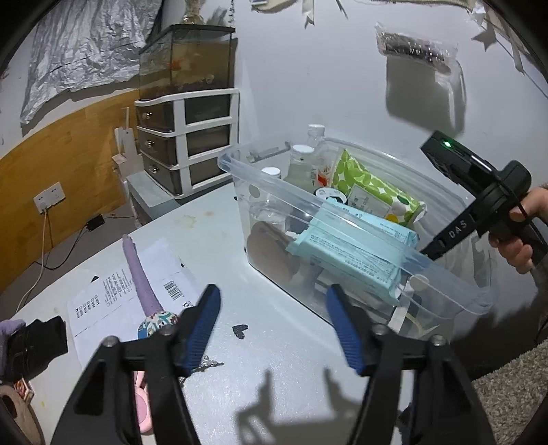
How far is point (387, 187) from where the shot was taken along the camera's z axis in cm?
31.5

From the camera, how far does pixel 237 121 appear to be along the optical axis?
0.543 meters

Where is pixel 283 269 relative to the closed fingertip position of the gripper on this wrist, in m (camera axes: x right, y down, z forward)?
(0.017, 0.018, 0.180)

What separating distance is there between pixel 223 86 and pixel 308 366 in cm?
64.6

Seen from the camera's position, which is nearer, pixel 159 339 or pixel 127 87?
pixel 159 339

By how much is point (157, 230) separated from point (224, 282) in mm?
225

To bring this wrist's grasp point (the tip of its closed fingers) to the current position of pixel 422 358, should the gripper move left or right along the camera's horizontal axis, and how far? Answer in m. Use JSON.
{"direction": "right", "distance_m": 0.058}

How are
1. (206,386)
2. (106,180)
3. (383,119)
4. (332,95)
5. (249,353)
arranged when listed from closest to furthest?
(206,386) → (249,353) → (383,119) → (332,95) → (106,180)

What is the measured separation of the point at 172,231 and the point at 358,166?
1.342 ft

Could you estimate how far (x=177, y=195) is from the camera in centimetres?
53.6

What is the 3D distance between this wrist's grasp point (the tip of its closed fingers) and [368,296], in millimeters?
143

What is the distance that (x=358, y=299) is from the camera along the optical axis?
228 mm

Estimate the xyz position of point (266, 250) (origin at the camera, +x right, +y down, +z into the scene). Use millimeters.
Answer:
(-8, 25, 315)

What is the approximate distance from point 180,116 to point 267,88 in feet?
0.733

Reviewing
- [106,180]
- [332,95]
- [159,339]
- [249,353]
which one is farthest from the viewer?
[106,180]

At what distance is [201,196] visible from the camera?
0.554 m

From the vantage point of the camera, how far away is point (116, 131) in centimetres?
63.2

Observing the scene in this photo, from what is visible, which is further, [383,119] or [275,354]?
[383,119]

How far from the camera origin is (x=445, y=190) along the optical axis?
278mm

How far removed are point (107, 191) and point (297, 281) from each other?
0.960 metres

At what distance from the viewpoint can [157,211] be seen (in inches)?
20.15

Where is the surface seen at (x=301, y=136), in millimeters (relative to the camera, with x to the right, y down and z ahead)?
(56, -187, 368)

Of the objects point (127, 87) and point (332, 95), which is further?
point (127, 87)

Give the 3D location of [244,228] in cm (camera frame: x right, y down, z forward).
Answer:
(-4.5, -0.9, 33.4)

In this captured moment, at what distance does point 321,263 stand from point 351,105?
1.016ft

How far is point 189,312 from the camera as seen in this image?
0.279 feet

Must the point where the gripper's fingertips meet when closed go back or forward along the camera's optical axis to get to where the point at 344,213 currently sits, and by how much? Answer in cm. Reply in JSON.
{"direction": "forward", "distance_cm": 3.9}
